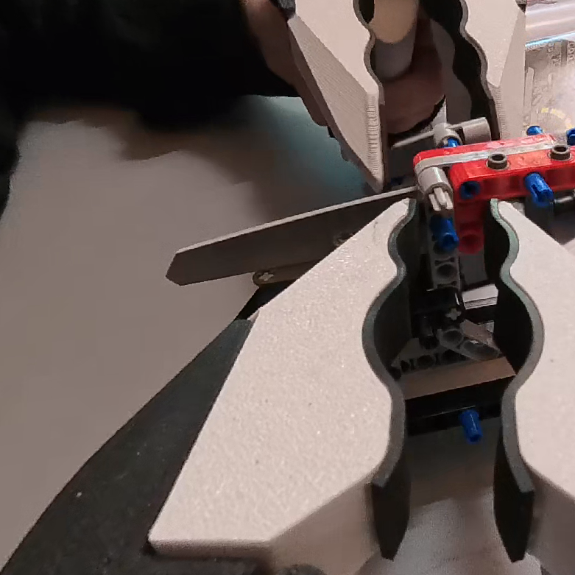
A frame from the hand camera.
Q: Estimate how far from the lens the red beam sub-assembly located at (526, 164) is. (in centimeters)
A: About 13.3 cm.
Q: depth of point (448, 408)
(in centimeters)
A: Somewhere near 16.7 cm.
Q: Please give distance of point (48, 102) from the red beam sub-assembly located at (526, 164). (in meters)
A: About 0.400 m, straight-line.
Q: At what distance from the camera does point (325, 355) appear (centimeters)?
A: 8.9 cm or so.
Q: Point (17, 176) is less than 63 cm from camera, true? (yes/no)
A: yes
